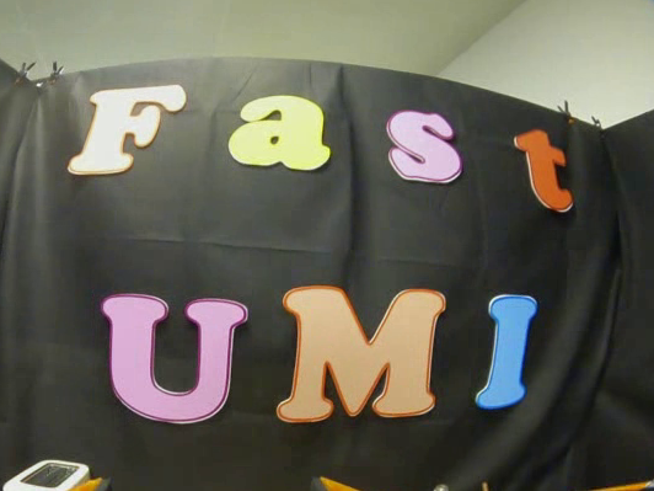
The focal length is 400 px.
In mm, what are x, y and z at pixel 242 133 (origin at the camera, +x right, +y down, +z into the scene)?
(-172, -288, 836)

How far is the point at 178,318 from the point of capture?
0.668m

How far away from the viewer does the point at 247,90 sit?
0.899 metres

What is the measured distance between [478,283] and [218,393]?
0.588m

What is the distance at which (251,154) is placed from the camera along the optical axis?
0.818 metres

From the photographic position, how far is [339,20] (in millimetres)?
1820

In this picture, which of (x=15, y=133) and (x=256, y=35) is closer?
(x=15, y=133)

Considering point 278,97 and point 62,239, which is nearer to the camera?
point 62,239

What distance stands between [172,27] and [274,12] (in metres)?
0.533

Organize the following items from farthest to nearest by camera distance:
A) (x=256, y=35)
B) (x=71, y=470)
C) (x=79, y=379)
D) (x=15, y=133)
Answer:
(x=256, y=35) → (x=15, y=133) → (x=79, y=379) → (x=71, y=470)

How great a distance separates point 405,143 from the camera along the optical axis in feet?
2.911

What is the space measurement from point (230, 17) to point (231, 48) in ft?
0.754

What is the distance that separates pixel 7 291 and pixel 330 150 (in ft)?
2.575

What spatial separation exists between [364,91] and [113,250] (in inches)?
28.69

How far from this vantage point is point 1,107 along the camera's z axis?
2.296 ft

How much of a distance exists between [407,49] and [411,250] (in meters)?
1.866

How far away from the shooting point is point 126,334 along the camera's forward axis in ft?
2.086

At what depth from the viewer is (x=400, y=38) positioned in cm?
196.7

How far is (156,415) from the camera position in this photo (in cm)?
60.2

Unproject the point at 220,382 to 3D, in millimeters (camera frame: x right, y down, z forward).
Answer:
(-184, 278, 644)

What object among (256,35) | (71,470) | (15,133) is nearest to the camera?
(71,470)

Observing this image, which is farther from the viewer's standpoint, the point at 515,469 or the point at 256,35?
the point at 256,35

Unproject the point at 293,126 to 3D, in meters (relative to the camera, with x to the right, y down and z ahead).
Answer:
(-0.062, -0.309, 0.861)
